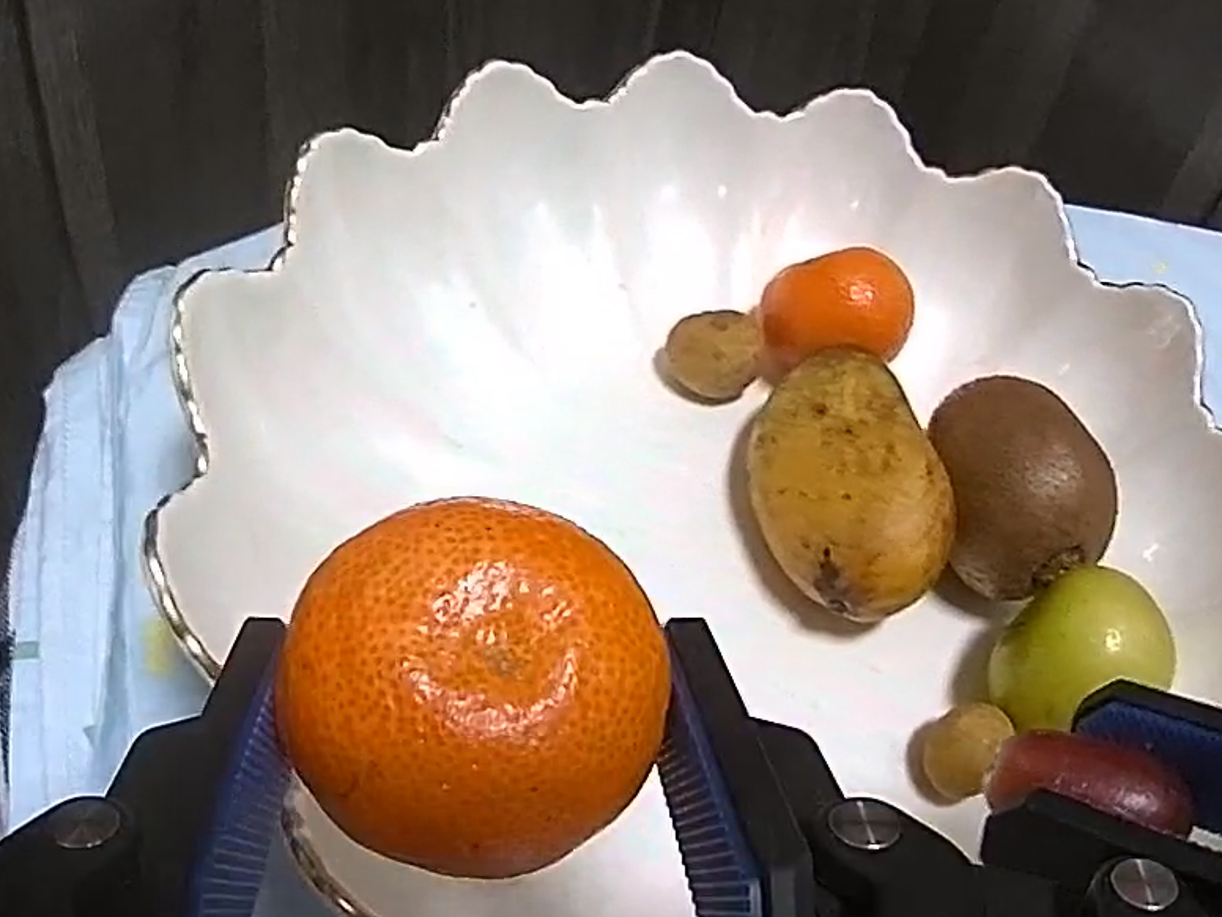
Turn this photo 90° to the right: does the kiwi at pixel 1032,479 end up above or below the large orange mandarin at pixel 471,671?
(A) below (B) above

(A) below

If this photo were cut into a left photo and a right photo, which one, right or left, would the green fruit at pixel 1093,629 mostly be missing from?
(A) left (B) right

(A) left

If the green fruit at pixel 1093,629 and the large orange mandarin at pixel 471,671 traded places, would the green fruit at pixel 1093,629 end up to the left or right of the large orange mandarin at pixel 471,671?
(A) left (B) right

(A) left

